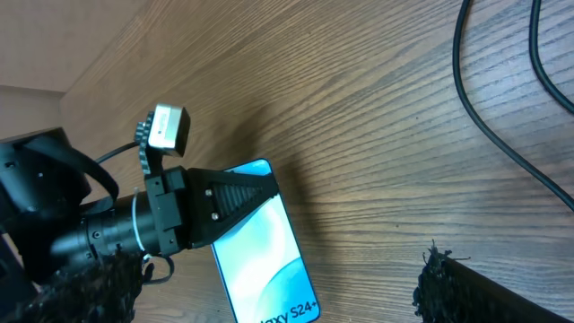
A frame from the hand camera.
Distance, please: fingertips to the phone at <272, 296>. I need it in centimetres.
=> 19.3 cm
